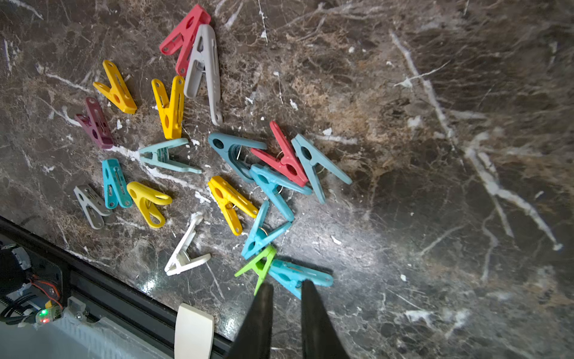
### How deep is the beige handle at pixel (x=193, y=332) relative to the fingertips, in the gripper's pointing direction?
0.07 meters

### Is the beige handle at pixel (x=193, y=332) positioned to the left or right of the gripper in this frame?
Left

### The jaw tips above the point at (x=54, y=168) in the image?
No

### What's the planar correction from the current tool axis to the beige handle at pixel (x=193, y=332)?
0.11 meters to the left, then 0.16 meters down

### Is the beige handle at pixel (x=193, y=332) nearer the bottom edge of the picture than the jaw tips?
Yes

